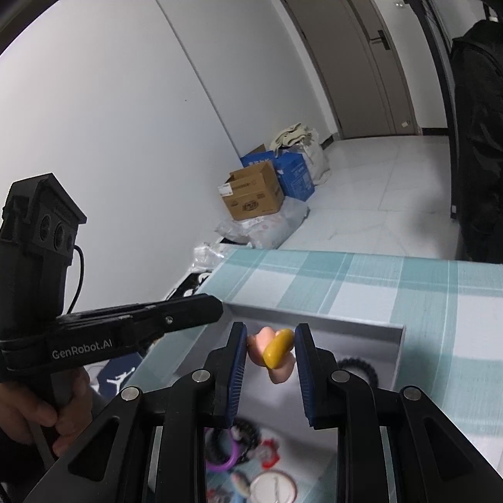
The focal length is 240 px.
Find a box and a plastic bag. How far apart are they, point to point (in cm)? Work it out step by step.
Box: at (251, 192), depth ≈ 109.7 cm
Plastic bag: at (266, 233), depth ≈ 107.7 cm
Difference across the image ≈ 21.3 cm
Depth difference = 109.7 - 107.7 = 2.0 cm
Distance = sqrt(difference across the image^2 + depth difference^2) = sqrt(21.3^2 + 2.0^2) = 21.4 cm
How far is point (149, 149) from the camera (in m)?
0.866
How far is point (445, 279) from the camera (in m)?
0.218
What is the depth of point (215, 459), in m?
0.162
